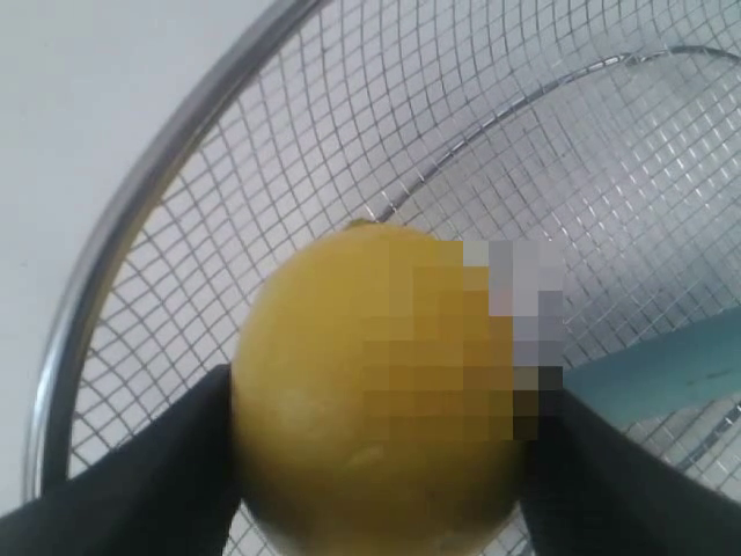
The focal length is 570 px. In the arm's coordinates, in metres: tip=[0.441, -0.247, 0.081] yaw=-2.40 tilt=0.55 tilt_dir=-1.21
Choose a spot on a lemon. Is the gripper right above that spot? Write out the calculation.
Lemon: at (359, 383)
Spot straight below the gripper: (376, 404)
Offset right in the picture: about -0.010 m
Offset up in the picture: about 0.007 m
Picture right, in the arm's axes = (cos(yaw), sin(yaw)) = (cos(-2.40), sin(-2.40)) = (-0.737, -0.675)
Picture up, in the arm's axes = (-sin(yaw), cos(yaw)) = (0.675, -0.737)
Move = offset right * picture right + offset up * picture up = -0.010 * (-0.737, -0.675) + 0.007 * (0.675, -0.737) = (0.012, 0.002) m
Target = tip + move = (0.441, -0.247) + (0.012, 0.002) = (0.453, -0.245) m
Distance to move = sqrt(0.012^2 + 0.002^2) = 0.012 m
Lined up (within 0.02 m)? 0.012 < 0.02, so yes
